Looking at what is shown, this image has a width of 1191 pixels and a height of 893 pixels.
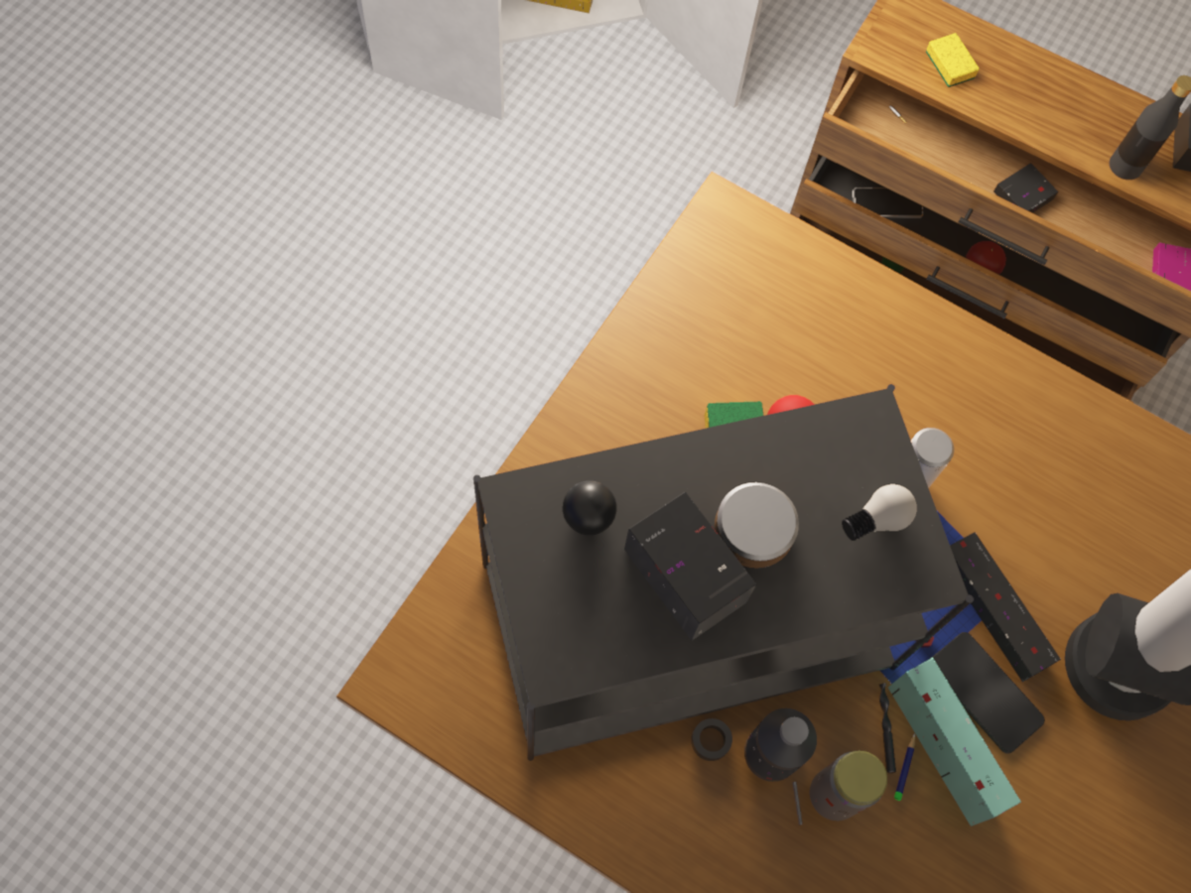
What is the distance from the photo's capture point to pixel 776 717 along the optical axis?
1.528 meters

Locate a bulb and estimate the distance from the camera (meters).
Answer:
(882,513), 1.375 meters

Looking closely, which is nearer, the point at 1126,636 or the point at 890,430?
the point at 890,430

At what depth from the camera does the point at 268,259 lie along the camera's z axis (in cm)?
290.6

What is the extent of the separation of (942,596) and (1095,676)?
345mm

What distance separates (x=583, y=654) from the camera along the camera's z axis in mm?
1346

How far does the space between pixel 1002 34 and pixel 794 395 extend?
3.536ft

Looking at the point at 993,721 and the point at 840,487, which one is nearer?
the point at 840,487

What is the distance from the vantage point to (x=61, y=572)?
8.593 ft

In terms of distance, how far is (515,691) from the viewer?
1.632 m

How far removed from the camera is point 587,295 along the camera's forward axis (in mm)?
2908

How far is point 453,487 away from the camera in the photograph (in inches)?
107.24

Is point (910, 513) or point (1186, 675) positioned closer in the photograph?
point (910, 513)

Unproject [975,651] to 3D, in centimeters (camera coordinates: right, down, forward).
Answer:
(48.2, 26.0, 168.4)

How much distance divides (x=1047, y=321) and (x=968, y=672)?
111.7 cm

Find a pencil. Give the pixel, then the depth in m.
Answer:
(905, 770), 1.624 m

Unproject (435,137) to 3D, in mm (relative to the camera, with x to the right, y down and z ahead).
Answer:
(-368, -710, 3046)

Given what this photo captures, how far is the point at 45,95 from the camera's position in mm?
3040

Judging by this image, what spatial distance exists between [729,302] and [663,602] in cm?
63.1
